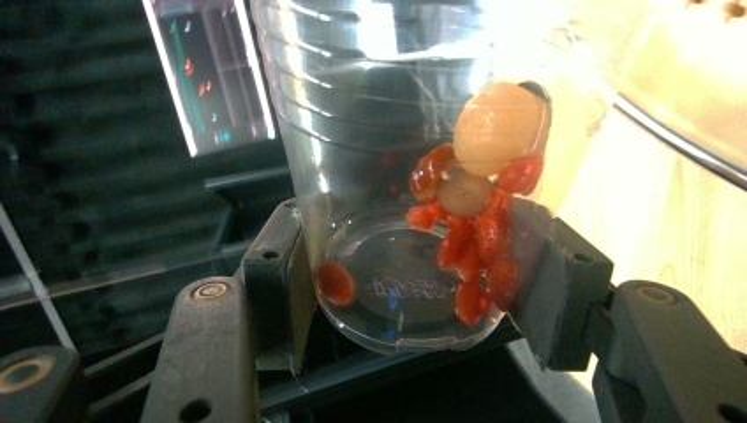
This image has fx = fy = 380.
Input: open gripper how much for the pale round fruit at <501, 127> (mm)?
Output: I'd say 16 millimetres.
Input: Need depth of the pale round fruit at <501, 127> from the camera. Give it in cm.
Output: Estimated at 6.2 centimetres.
